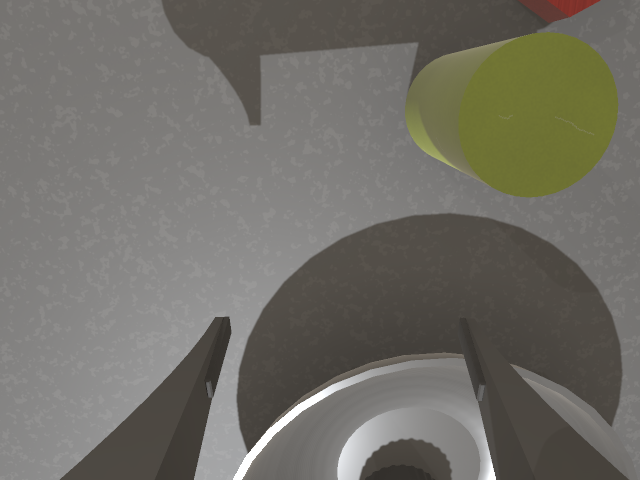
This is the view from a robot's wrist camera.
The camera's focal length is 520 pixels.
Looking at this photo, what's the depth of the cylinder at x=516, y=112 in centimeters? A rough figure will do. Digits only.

14

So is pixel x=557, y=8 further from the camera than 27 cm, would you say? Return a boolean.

False

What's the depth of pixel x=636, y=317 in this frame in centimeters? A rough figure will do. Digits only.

24

